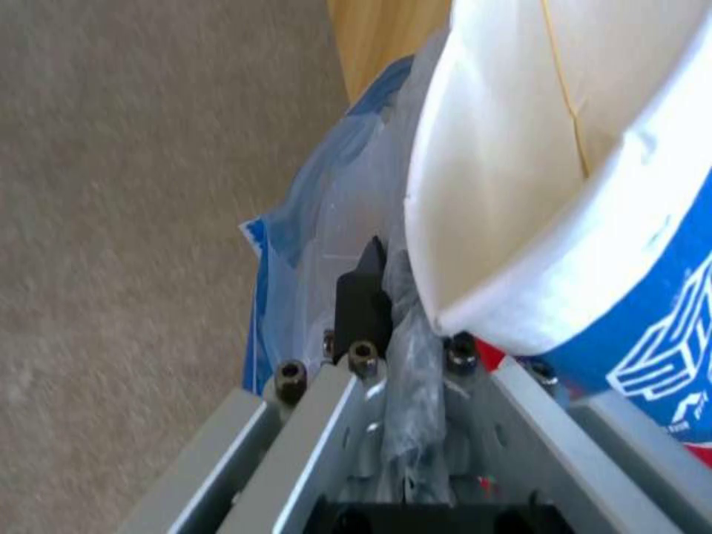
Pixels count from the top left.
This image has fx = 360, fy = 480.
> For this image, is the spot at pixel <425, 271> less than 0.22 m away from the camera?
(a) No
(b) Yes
(b) Yes
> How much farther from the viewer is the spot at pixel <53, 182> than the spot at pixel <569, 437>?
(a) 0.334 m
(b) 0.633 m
(a) 0.334 m
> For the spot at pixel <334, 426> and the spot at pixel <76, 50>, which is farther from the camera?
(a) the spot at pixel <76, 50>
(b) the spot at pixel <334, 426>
(a) the spot at pixel <76, 50>
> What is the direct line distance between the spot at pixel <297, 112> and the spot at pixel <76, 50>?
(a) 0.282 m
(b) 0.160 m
(a) 0.282 m
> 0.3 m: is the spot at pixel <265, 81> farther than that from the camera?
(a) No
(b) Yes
(b) Yes
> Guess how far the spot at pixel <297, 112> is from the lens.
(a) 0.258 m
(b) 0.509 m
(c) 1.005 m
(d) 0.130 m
(b) 0.509 m
